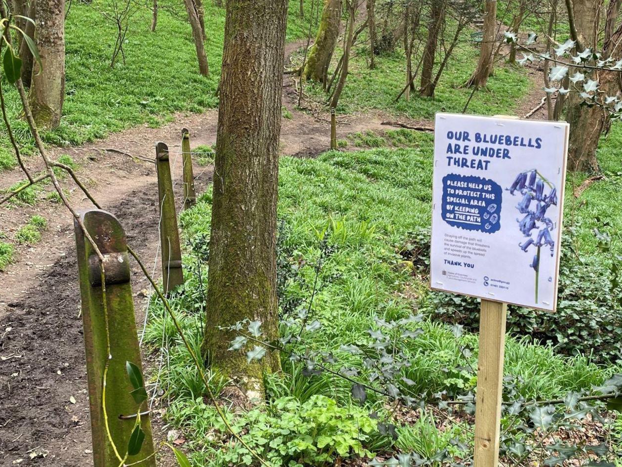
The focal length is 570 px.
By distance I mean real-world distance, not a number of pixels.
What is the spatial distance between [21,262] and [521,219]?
18.7 ft

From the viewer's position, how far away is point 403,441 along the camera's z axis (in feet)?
10.6

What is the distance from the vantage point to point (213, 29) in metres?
23.8

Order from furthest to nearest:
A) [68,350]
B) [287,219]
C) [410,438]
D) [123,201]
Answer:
1. [123,201]
2. [287,219]
3. [68,350]
4. [410,438]

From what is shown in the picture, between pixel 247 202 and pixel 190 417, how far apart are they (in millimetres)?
1369

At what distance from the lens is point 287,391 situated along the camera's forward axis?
360 centimetres

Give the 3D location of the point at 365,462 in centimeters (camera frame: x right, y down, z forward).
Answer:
(31, 130, 322)

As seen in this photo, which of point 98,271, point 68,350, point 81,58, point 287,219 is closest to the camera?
point 98,271

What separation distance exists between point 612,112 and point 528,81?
27.8 metres

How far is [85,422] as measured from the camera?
12.4 ft

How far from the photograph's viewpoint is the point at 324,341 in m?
4.32

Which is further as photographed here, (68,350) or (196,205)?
(196,205)

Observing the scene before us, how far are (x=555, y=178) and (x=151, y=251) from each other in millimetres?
5163

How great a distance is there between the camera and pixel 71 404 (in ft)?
12.9

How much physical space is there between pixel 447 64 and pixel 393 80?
468 centimetres

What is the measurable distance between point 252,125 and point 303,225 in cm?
340

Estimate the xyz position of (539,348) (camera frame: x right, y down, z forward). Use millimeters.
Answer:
(1879, 941, 4567)

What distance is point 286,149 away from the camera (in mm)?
12970

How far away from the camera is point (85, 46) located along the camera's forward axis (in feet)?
53.2

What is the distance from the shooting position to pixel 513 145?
1958mm

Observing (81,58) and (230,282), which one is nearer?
(230,282)

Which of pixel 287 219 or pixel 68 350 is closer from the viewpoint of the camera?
pixel 68 350

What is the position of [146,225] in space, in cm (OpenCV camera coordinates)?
(-204, -10, 725)
